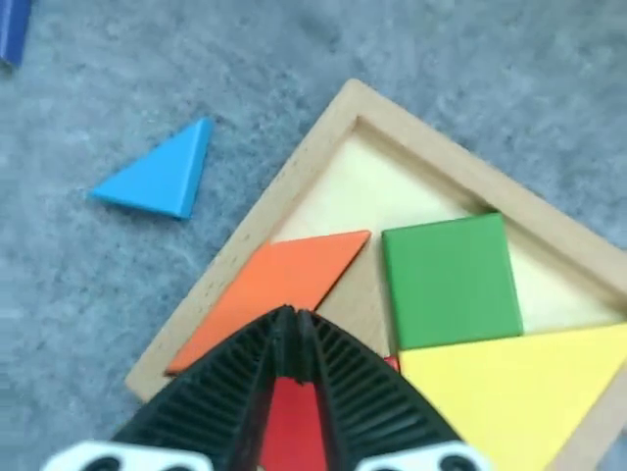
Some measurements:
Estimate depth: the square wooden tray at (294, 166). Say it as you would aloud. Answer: Fourteen centimetres
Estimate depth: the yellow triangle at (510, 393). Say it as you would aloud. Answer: Twelve centimetres
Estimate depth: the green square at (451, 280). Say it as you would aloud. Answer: Thirteen centimetres
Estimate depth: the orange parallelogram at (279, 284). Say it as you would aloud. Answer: Thirteen centimetres
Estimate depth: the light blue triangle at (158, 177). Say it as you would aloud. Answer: Fourteen centimetres
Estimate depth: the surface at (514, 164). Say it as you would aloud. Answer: Fourteen centimetres
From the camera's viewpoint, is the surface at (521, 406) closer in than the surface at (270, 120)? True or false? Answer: True
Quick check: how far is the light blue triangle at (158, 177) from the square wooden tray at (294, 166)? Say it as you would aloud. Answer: Four centimetres
